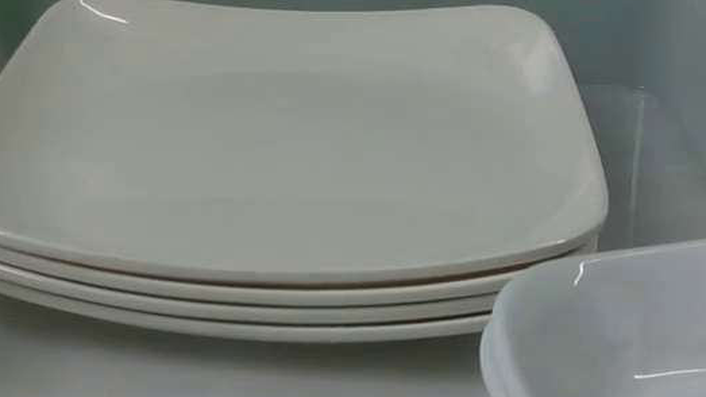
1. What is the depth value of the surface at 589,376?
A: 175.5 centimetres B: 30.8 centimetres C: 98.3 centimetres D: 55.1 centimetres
B: 30.8 centimetres
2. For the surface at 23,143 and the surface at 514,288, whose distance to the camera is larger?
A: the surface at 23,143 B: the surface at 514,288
A: the surface at 23,143
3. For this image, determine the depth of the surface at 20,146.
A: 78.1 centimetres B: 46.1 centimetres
B: 46.1 centimetres
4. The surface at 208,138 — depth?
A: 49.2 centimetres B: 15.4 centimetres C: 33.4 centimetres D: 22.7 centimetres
A: 49.2 centimetres
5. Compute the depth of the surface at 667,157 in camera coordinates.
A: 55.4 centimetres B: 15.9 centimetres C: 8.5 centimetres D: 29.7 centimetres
A: 55.4 centimetres
